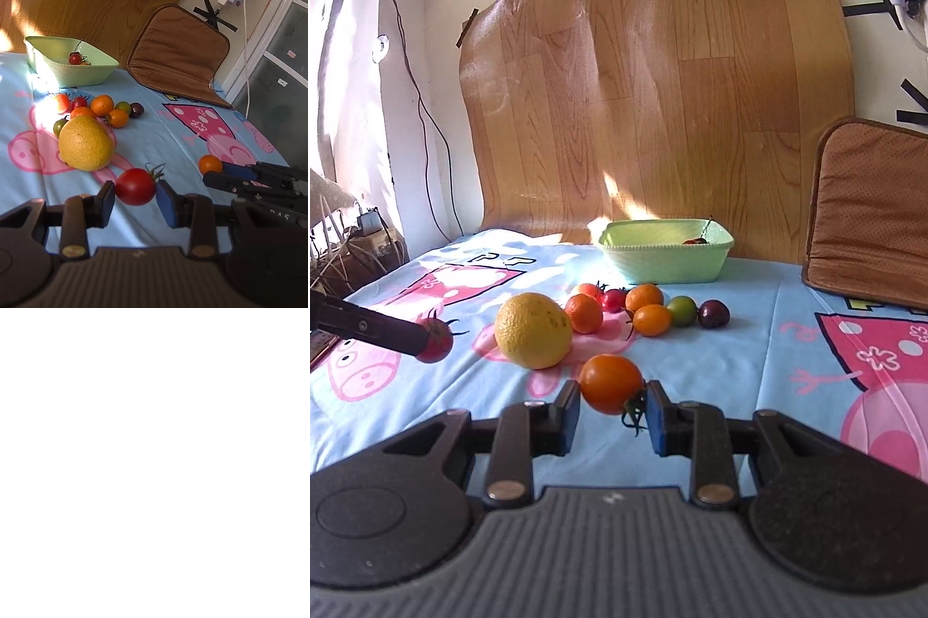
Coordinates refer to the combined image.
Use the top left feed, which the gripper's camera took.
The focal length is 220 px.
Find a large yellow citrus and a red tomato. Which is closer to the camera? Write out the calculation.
Large yellow citrus: at (86, 143), depth ≈ 22.4 cm
Red tomato: at (135, 186), depth ≈ 14.5 cm
Depths: 14.5 < 22.4
Closer: red tomato
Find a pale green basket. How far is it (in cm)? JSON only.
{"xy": [86, 77], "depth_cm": 40.0}
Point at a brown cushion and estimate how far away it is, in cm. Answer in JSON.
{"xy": [177, 56], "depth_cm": 67.7}
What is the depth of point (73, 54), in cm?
48.9
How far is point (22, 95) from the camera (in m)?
0.31
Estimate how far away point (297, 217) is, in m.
0.15
